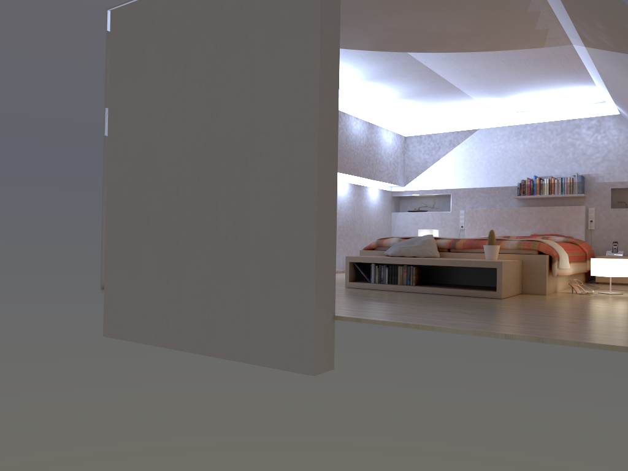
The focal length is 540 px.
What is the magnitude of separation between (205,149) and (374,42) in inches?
96.5

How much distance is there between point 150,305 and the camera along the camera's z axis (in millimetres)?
3928

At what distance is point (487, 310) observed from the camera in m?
3.64

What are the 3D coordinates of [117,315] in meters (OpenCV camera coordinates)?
(-1.50, 0.61, 4.14)

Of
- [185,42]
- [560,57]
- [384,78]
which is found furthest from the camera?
[384,78]

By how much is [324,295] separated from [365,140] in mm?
5049

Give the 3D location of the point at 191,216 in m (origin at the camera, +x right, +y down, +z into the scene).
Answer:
(-0.84, -0.13, 3.71)

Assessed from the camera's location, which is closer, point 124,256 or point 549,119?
point 124,256

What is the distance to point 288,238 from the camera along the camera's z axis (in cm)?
323

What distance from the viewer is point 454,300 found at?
4.24 metres

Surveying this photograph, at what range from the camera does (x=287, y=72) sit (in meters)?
3.26

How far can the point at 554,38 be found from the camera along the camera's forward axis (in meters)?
5.10

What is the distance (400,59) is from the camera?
5732mm

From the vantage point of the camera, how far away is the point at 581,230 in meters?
7.35

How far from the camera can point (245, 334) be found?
11.2 feet

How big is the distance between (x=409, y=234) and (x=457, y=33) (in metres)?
4.31

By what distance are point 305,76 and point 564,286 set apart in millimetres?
3798

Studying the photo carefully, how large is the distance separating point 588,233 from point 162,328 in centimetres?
600

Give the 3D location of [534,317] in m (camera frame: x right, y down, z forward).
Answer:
(1.34, 0.50, 3.31)

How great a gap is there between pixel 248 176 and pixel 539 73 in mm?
4274

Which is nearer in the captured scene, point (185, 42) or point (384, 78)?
point (185, 42)

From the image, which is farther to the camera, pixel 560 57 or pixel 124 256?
pixel 560 57

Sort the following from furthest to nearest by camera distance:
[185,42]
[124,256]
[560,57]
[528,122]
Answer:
1. [528,122]
2. [560,57]
3. [124,256]
4. [185,42]
